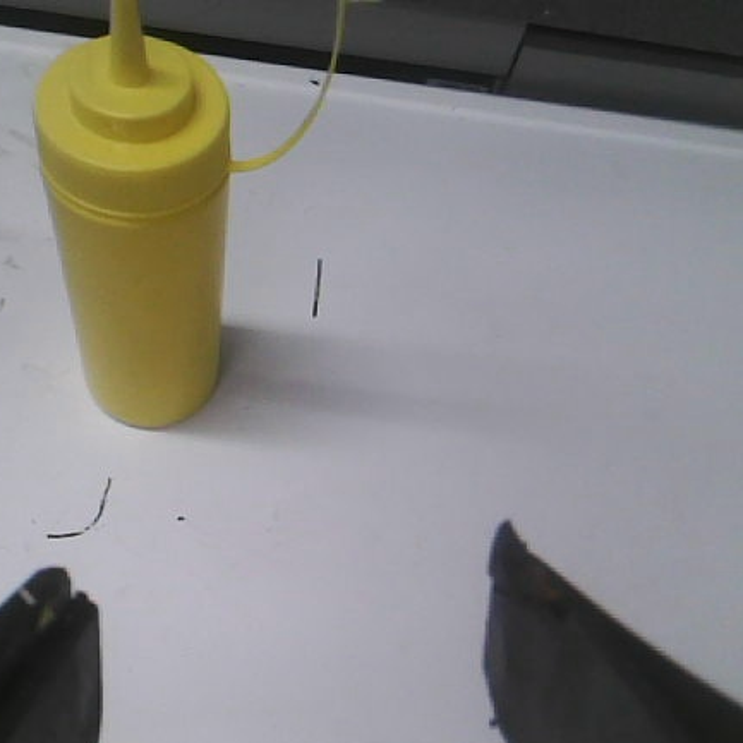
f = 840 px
Q1. In the picture, is moving to the bottle at column 132, row 110 from the centre a move away from or towards the right edge?
A1. away from

Q2. Suppose two copies of the bottle at column 132, row 110 slid sideways at the same speed in opposite directions. Which way, left or right, is the one that exits the photo first going?
A2. left

